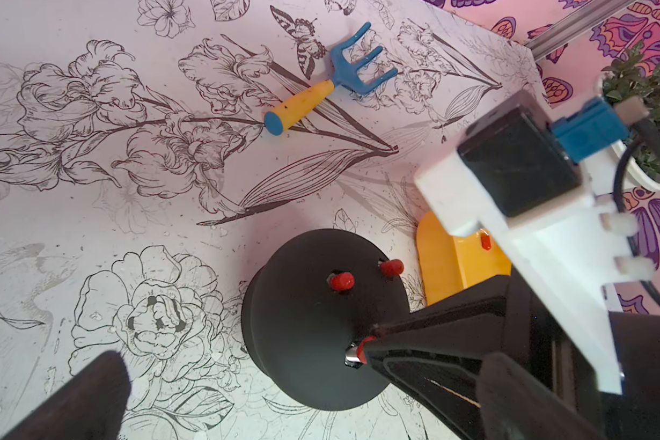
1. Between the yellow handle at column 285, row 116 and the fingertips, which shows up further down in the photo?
The fingertips.
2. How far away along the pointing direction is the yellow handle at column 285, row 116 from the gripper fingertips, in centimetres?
Approximately 28.6 centimetres.
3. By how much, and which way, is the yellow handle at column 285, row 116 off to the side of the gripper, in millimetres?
Left by 20 millimetres.
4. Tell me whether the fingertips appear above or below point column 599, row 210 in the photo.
Below.
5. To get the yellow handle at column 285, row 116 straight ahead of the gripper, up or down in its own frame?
Down.
